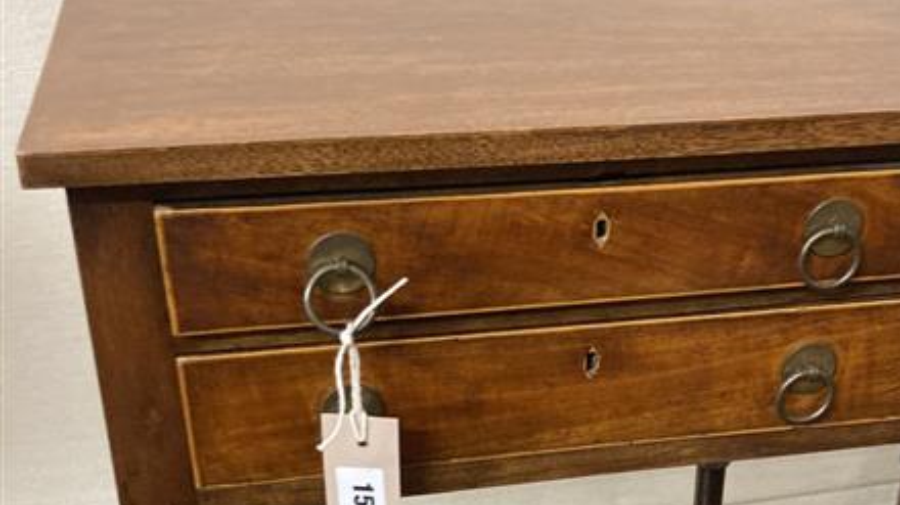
The mahogany work table near [534, 250] lies at a distance from the white string tie near [354, 371] of about 10.4 cm.
The breadth of the brass hardware near [336, 272] is about 3.6 cm.
The distance from the brass hardware near [336, 272] to the paper auction tag near [361, 479] is 11.0 cm.
